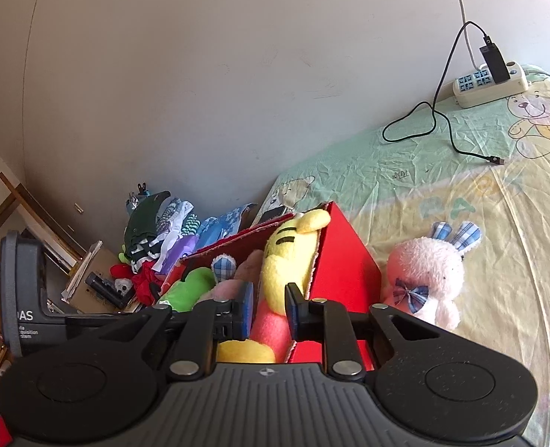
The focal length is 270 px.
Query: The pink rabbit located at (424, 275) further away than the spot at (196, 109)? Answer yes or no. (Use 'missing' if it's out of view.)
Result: no
